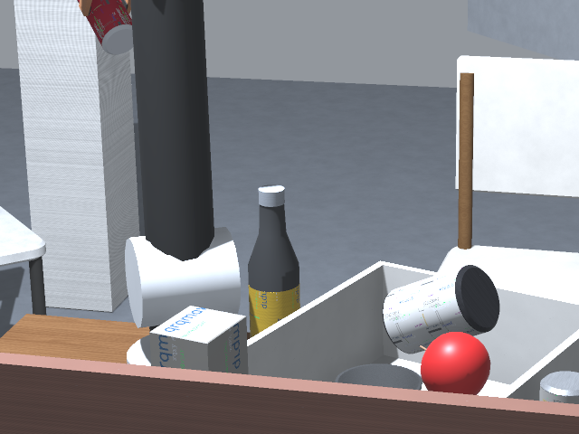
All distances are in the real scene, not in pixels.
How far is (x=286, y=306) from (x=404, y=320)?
0.190 meters

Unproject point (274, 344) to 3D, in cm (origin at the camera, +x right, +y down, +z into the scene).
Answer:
(-1.6, 13.8, 179.2)

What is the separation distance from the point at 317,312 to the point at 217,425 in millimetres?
617

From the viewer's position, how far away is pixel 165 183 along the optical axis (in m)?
1.854

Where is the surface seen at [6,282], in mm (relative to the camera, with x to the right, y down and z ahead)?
(-766, 178, 4475)

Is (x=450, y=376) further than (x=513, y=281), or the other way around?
(x=513, y=281)

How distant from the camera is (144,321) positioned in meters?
1.887

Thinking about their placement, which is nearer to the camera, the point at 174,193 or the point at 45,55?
the point at 174,193

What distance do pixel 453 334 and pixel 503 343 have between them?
20.0cm

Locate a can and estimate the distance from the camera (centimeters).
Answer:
(441, 307), 174.3 centimeters

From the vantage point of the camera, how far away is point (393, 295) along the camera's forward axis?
1.800 m

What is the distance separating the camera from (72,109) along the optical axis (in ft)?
13.423

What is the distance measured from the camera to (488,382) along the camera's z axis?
1.924 m

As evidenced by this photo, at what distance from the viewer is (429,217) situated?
4.907 metres

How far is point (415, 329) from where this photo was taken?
177.0cm

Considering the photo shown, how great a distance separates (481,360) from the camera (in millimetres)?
1710

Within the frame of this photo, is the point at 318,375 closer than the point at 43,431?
No

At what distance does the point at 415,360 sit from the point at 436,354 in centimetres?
27.4
